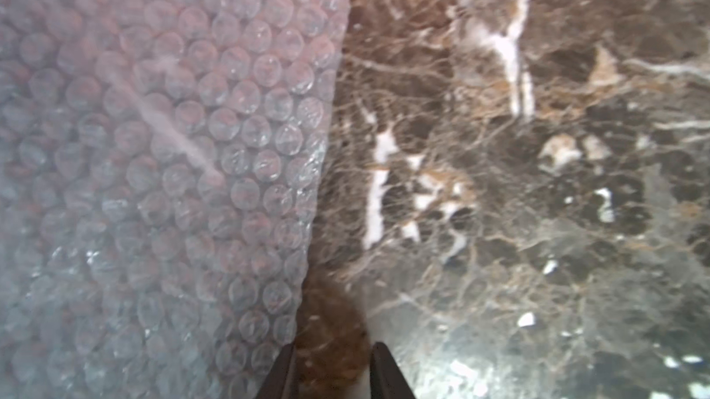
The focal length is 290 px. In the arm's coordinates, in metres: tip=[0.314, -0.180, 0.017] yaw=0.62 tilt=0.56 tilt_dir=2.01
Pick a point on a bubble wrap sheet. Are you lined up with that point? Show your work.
Bubble wrap sheet: at (128, 68)
Where the gripper would land: (331, 354)
Gap right in the picture ≈ -0.067 m
Gap up in the picture ≈ 0.088 m
Picture right, in the arm's axes = (cos(yaw), sin(yaw)) = (cos(0.62), sin(0.62)) = (0.814, 0.581)
Picture up, in the arm's axes = (-sin(yaw), cos(yaw)) = (-0.581, 0.814)
Move = gap right × picture right + gap up × picture up = -0.067 × (0.814, 0.581) + 0.088 × (-0.581, 0.814) = (-0.106, 0.033) m
Goal = tip + move = (0.314, -0.180) + (-0.106, 0.033) = (0.208, -0.147) m
Length of the move = √((-0.106)² + 0.033²) = 0.111 m
Lined up (within 0.02 m)? 0.111 ≥ 0.02, so no
